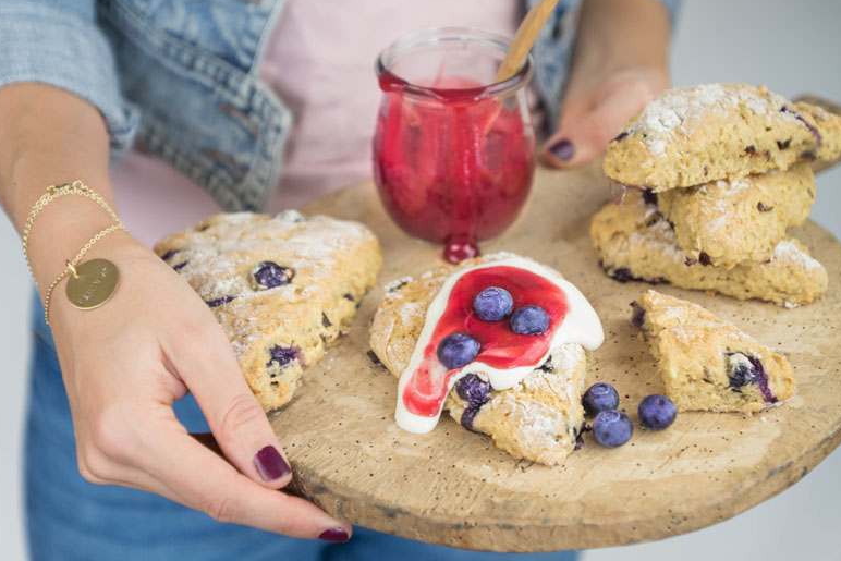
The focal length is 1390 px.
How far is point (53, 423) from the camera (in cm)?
78.0
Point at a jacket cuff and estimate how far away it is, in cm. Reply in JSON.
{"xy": [20, 58], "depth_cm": 69.5}
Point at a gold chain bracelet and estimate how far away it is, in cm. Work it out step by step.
Location: (89, 272)
Edge pixels: (61, 184), (90, 308)
Apparent size = sqrt((90 - 61)**2 + (308 - 184)**2) = 127 px
Actual size ~ 5.4 cm
Depth = focal length * actual size / apparent size = 1390 * 5.4 / 127 = 59.1 cm
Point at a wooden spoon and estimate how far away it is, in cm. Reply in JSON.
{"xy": [533, 26], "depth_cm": 63.6}
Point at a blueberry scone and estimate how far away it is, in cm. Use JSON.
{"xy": [719, 136], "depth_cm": 62.1}
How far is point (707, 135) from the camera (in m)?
0.619
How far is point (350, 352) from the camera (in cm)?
63.1
